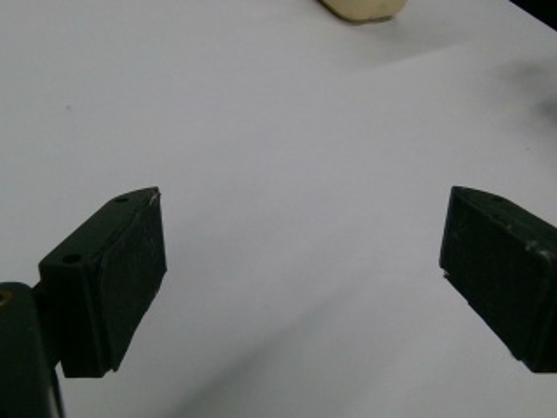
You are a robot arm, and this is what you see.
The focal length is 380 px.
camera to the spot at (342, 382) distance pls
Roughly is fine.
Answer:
148 millimetres
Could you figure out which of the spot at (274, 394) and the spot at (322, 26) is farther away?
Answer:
the spot at (322, 26)
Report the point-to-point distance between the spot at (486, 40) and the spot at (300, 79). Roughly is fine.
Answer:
254 millimetres
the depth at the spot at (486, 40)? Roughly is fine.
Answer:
390 millimetres
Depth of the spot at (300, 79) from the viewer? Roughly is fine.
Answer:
262 millimetres
